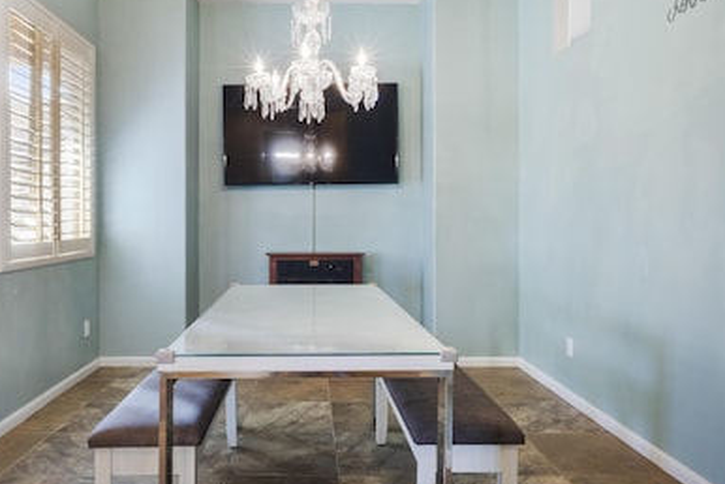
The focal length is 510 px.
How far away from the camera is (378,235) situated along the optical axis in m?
4.59

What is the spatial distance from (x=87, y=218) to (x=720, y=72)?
12.4 ft

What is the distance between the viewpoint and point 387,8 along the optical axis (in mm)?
4487

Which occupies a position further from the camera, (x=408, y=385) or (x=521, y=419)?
(x=521, y=419)

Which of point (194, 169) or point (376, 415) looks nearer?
point (376, 415)

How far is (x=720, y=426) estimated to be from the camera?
2.21 meters

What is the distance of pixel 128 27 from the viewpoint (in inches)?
148

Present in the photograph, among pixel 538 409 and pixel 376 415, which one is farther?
pixel 538 409

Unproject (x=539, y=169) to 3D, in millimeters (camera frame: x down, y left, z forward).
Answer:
(-537, -1262, 3801)

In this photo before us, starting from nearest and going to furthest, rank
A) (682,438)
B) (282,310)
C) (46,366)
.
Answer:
1. (282,310)
2. (682,438)
3. (46,366)

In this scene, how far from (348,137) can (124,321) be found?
235cm

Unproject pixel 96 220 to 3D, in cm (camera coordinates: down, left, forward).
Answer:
(-17, 205, 376)

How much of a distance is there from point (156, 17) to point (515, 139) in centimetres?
299

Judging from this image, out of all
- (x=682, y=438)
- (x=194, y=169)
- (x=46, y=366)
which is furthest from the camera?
(x=194, y=169)

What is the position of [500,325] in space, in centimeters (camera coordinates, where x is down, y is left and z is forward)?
(64, -106, 421)

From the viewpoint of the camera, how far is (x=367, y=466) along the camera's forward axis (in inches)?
97.1

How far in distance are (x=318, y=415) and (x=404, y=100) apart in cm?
278

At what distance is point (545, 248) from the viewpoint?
12.3ft

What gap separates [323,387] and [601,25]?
282 centimetres

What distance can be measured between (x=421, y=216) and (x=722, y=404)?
2649mm

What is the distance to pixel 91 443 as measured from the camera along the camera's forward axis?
1.55 m

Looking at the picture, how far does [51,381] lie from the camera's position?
3.16 metres

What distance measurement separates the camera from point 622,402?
288cm
